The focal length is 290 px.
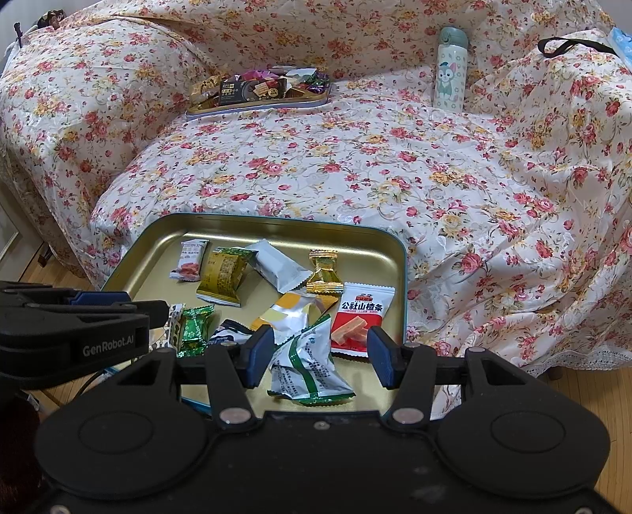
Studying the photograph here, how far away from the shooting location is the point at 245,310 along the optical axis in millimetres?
282

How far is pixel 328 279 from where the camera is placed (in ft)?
0.950

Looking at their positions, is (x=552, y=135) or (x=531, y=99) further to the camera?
(x=531, y=99)

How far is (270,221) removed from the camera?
0.328 metres

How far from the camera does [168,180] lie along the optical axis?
0.410 meters

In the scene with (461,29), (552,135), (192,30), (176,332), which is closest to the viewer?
(176,332)

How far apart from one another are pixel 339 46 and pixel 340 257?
1.772 ft

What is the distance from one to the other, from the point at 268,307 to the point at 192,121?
480mm

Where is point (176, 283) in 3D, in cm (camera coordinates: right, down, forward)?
(-16.9, 2.9, 30.9)

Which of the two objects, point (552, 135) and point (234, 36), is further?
point (234, 36)

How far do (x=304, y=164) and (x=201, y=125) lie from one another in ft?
0.999

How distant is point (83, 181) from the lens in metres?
0.416

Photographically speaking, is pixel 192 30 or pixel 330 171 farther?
pixel 192 30

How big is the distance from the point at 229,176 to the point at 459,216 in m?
0.309

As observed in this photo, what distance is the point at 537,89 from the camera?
0.347 m

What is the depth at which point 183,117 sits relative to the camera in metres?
0.575

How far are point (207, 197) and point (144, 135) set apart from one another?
35.9 centimetres

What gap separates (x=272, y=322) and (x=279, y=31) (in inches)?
25.07

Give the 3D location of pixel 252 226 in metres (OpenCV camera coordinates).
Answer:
(-0.083, -0.037, 0.336)

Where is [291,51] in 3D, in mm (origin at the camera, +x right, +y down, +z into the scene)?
(-78, -498, 579)

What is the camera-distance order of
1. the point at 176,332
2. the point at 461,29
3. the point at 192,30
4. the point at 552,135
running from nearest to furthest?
the point at 176,332, the point at 552,135, the point at 461,29, the point at 192,30

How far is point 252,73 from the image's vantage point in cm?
58.1

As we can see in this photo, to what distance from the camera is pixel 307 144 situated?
0.439 meters
